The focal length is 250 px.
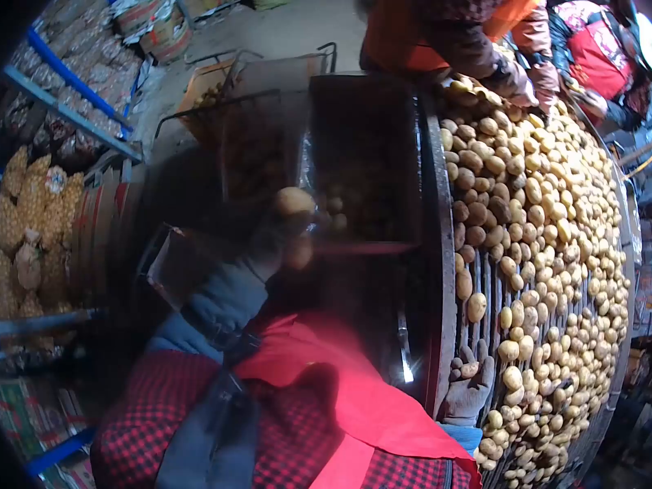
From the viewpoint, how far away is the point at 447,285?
40.6 centimetres

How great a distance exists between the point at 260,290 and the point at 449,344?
342 millimetres

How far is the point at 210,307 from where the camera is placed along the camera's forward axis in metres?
0.306

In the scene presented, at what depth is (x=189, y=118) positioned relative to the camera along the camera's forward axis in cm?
68.6

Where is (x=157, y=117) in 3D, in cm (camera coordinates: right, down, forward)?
(-120.3, -89.9, 131.0)

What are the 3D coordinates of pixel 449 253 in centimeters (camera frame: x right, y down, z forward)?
(22.2, 1.6, 41.5)

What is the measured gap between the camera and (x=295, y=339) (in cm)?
41.8

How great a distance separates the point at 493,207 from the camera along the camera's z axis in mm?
447

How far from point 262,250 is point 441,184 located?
0.347 metres

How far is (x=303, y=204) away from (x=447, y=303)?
29.9 centimetres

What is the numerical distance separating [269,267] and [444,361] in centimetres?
34.5

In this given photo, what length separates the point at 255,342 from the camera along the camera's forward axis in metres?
0.360

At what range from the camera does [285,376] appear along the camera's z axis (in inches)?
11.14

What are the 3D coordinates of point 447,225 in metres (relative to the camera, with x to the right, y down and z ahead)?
(0.223, -0.037, 0.424)

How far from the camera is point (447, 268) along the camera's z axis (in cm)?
41.0

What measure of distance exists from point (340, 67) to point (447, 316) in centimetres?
184.9

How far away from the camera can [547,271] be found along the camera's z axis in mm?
423

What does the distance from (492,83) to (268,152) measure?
0.647m
